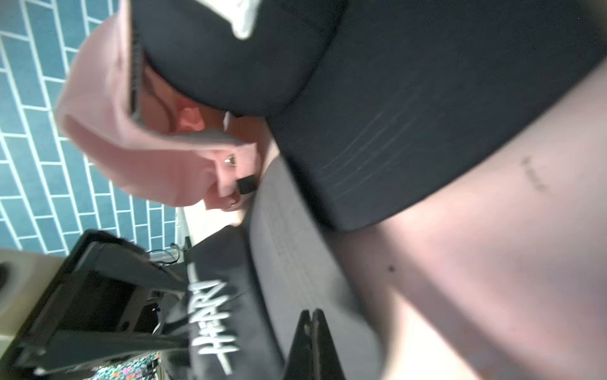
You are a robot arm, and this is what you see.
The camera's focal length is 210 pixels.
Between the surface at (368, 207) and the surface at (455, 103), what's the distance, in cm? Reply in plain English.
The 3D distance between the surface at (368, 207) and the surface at (455, 103) comes to 4.6cm.

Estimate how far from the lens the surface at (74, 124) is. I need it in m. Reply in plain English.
In camera coordinates, the surface at (74, 124) has a depth of 0.133m.

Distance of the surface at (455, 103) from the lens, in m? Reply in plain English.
The depth of the surface at (455, 103) is 0.063m.

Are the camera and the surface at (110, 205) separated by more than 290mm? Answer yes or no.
yes

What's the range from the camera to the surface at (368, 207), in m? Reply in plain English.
The z-distance from the camera to the surface at (368, 207) is 0.093m.

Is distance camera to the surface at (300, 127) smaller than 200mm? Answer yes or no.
yes

